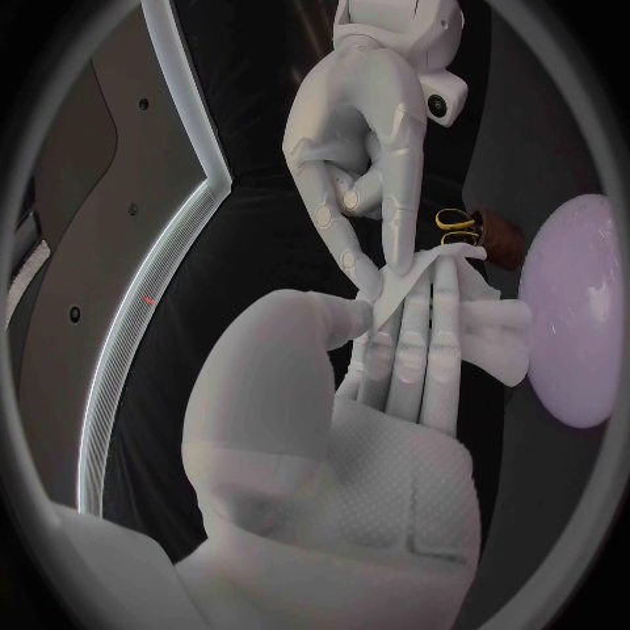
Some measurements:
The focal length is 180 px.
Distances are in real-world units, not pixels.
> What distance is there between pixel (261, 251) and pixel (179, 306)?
Estimated: 0.569 metres.
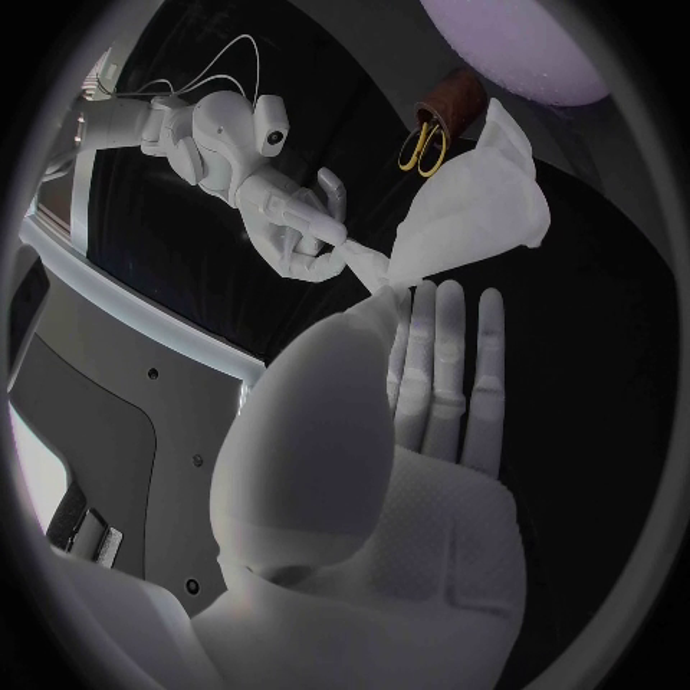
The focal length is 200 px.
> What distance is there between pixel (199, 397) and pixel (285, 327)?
Estimated: 0.718 metres.
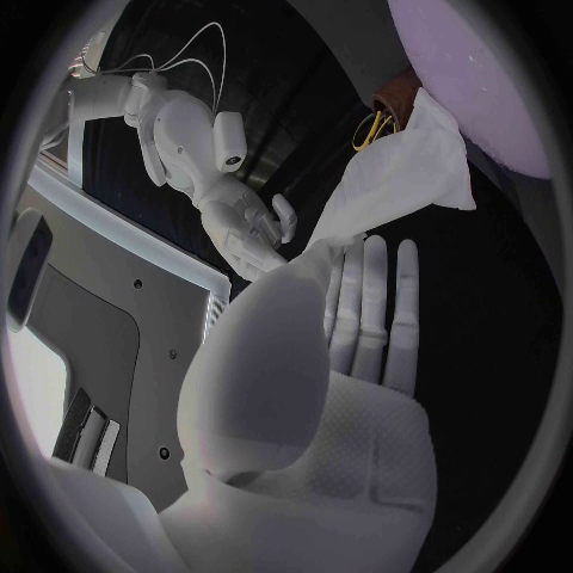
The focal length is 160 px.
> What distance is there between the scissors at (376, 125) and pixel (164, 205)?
Estimated: 1.420 metres.
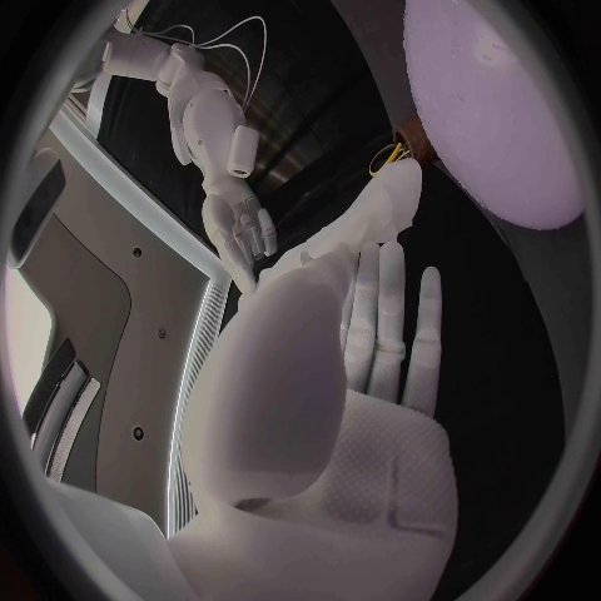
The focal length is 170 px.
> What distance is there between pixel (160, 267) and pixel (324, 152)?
Estimated: 1.356 metres.
